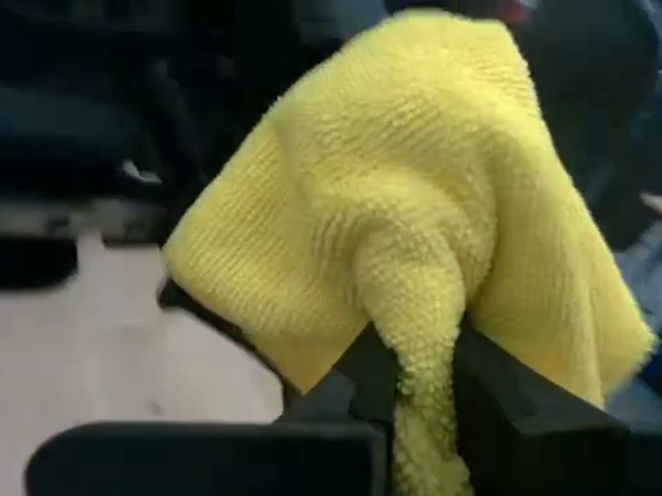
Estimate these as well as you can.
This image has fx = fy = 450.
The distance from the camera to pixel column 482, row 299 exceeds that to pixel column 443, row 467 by 23 mm.
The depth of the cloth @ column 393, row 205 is 93 mm.
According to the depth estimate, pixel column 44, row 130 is 105 mm from the camera.
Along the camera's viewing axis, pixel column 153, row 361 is 444 mm out.
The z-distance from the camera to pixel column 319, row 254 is 105 mm.
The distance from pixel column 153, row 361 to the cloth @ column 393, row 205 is 413 mm.
